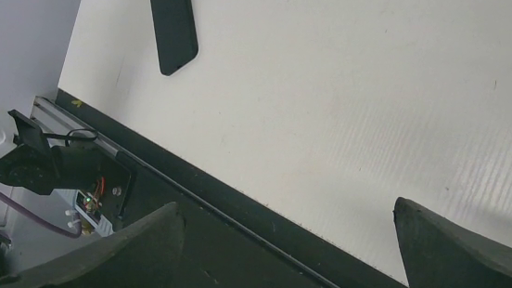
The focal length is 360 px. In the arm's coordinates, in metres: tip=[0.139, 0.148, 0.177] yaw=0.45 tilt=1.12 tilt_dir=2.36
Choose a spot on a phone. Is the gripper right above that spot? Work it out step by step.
Phone: pixel (173, 18)
Going straight down, the gripper lands at: (410, 209)
Offset right in the image ≈ -0.301 m
Offset up in the image ≈ 0.257 m
Image right, in the arm's axes = (cos(yaw), sin(yaw)) = (cos(0.45), sin(0.45)) = (0.900, 0.435)
Image up, in the arm's axes = (-sin(yaw), cos(yaw)) = (-0.435, 0.900)
Move = offset right × image right + offset up × image up = -0.301 × (0.900, 0.435) + 0.257 × (-0.435, 0.900) = (-0.383, 0.100) m
Goal = tip + move = (0.139, 0.148) + (-0.383, 0.100) = (-0.244, 0.248) m
Distance to move = √((-0.383)² + 0.100²) = 0.396 m
Lined up (within 0.02 m)? 0.396 ≥ 0.02, so no
